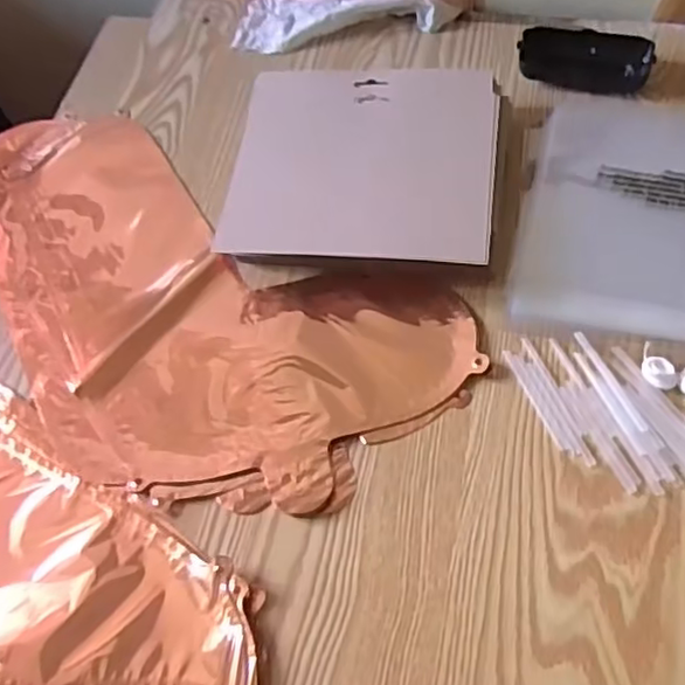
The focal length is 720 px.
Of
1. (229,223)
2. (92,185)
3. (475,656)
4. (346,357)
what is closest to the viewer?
(475,656)

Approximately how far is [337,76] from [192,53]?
0.590 feet

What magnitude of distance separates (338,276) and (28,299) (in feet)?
0.77

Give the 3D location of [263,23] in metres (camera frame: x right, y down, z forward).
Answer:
(-0.074, -0.305, 0.700)

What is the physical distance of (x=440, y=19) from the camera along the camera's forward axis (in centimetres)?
67.0

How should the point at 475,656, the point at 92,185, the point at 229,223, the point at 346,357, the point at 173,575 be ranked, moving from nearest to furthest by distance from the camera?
the point at 475,656 < the point at 173,575 < the point at 346,357 < the point at 229,223 < the point at 92,185

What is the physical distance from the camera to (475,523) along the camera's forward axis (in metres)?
0.43

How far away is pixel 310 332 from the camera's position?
20.42 inches

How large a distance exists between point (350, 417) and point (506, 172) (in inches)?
9.50

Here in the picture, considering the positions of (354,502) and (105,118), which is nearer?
(354,502)

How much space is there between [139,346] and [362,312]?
0.17 m

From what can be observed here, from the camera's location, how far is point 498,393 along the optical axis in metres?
0.47

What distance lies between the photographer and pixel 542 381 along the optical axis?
47.4cm

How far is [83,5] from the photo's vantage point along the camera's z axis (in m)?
1.13

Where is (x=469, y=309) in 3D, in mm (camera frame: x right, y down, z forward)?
(91, -24, 509)

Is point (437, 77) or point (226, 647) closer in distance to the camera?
point (226, 647)

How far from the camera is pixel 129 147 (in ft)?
2.14

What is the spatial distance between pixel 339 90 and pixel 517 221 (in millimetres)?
181

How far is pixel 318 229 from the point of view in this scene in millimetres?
569

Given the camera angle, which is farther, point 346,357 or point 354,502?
point 346,357

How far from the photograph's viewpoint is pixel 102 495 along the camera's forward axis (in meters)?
0.48

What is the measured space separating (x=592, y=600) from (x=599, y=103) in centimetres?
40.4

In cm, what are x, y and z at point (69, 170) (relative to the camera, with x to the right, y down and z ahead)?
(-23.3, -14.9, 64.7)
